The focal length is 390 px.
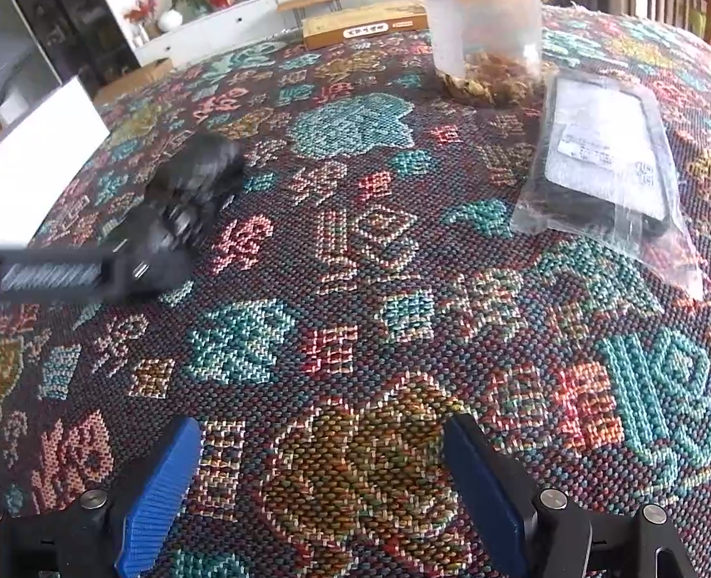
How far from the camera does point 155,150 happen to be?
314 mm

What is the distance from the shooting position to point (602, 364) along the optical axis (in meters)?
0.120

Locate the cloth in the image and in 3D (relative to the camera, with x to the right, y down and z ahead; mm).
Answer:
(361, 291), at (2, 1, 162)

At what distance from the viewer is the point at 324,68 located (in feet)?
1.145

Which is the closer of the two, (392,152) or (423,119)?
(392,152)

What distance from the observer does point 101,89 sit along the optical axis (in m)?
2.260

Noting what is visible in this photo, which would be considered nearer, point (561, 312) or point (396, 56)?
point (561, 312)

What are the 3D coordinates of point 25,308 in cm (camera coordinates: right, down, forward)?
(-25.3, 1.0, 21.8)

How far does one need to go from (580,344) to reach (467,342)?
0.148 ft

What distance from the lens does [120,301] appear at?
0.192 m

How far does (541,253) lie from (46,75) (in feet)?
14.481

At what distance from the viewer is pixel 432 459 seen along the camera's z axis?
0.113 meters

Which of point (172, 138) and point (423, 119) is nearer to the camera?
point (423, 119)

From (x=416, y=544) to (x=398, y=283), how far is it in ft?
0.330

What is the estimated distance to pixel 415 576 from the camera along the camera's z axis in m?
0.090

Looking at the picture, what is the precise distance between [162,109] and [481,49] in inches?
14.82

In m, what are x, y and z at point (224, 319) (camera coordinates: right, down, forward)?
(-0.059, 0.013, 0.168)

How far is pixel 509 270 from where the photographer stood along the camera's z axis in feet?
0.503
